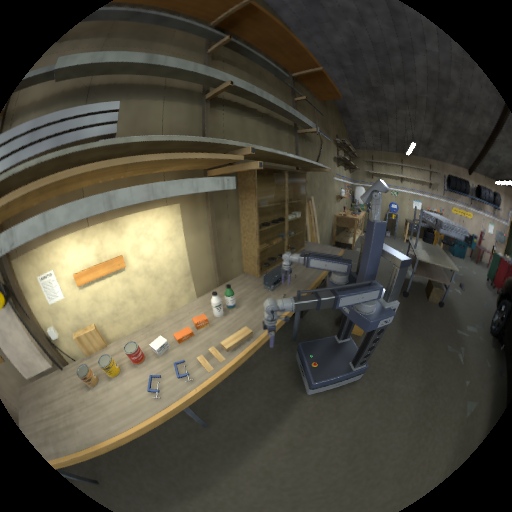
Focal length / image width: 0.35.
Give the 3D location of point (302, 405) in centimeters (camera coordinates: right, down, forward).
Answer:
(40.0, 128.7, 110.0)

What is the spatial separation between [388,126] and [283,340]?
6.63 meters

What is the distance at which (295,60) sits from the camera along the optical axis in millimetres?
1360

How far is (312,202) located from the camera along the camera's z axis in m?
3.00

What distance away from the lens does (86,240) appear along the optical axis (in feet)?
2.48

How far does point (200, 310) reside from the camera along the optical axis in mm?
1367

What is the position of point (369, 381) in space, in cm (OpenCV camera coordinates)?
(111.2, 123.0, 116.6)

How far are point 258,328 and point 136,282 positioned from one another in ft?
3.17

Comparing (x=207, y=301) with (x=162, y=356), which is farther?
(x=207, y=301)

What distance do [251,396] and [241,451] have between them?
0.55 meters

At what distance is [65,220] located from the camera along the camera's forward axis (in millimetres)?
377

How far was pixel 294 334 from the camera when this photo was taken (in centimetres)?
178.8

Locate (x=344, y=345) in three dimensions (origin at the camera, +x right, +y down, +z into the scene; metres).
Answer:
(0.851, 0.861, 1.401)

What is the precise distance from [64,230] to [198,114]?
1.35 metres

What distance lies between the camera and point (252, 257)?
1.80 meters

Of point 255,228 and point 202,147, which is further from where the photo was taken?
point 255,228

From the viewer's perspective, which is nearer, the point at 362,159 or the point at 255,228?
the point at 255,228

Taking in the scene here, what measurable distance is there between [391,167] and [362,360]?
718.9 cm

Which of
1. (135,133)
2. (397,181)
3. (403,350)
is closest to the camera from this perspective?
(135,133)

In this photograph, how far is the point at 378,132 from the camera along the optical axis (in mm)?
3930

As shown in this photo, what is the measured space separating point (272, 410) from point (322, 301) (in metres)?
1.15

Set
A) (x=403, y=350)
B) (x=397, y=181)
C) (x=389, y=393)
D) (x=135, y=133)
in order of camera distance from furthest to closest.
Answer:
(x=397, y=181) > (x=403, y=350) > (x=389, y=393) > (x=135, y=133)

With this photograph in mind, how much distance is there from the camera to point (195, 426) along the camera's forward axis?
907mm
